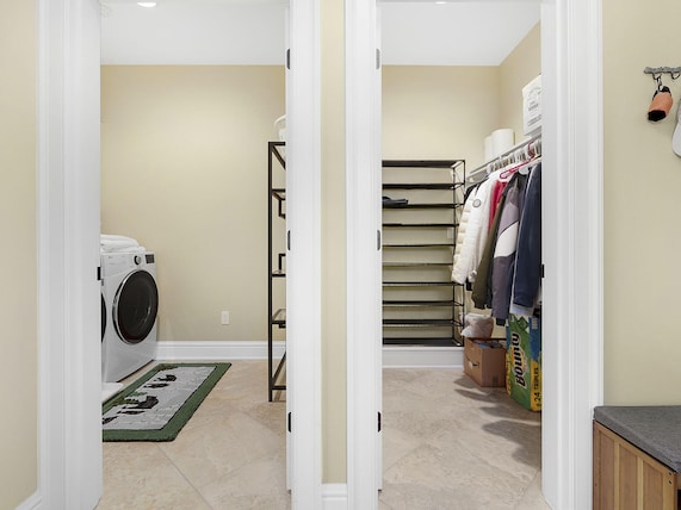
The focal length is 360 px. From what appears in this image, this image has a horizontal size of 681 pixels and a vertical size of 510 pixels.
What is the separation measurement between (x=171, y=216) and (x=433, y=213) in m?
2.45

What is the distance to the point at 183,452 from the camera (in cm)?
180

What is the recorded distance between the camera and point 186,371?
2956mm

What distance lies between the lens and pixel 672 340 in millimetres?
1312

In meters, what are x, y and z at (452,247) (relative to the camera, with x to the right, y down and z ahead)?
(1.07, -0.07, 3.37)

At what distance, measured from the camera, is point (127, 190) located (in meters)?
3.29

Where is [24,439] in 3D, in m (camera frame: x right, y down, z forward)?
(-1.05, 0.61, 1.20)

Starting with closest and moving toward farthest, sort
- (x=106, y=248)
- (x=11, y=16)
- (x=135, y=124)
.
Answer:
(x=11, y=16), (x=106, y=248), (x=135, y=124)

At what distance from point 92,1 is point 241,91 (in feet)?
6.29

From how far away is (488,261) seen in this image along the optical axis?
83.2 inches

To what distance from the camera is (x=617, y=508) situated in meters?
1.18

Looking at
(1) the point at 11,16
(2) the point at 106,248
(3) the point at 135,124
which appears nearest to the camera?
(1) the point at 11,16

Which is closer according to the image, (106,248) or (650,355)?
(650,355)

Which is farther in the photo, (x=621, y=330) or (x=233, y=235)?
(x=233, y=235)

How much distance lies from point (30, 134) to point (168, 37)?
2.13 meters

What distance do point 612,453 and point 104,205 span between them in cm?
388

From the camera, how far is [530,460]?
1684 mm

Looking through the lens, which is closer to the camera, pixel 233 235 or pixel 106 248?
pixel 106 248

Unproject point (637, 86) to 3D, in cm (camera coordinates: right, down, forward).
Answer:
(110, -63, 130)

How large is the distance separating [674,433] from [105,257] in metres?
3.12

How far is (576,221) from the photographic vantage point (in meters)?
1.30

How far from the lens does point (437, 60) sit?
3.23m

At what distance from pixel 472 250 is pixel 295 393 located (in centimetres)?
156
